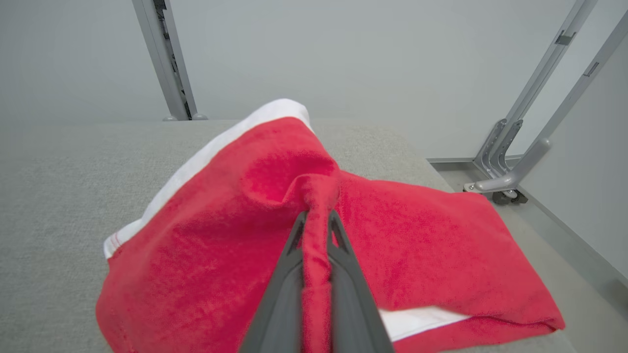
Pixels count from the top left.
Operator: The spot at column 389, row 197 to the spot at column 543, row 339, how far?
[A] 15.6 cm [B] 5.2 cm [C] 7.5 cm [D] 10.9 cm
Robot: [A] 15.6 cm
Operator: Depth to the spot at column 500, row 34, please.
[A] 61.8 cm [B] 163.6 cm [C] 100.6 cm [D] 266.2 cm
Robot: [A] 61.8 cm
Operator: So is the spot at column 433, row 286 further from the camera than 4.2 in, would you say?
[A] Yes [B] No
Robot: [A] Yes
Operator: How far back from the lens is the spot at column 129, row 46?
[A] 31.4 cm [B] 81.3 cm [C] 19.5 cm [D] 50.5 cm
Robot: [D] 50.5 cm
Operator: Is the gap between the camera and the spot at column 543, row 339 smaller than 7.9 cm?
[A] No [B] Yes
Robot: [A] No
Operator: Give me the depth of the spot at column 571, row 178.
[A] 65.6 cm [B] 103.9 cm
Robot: [A] 65.6 cm
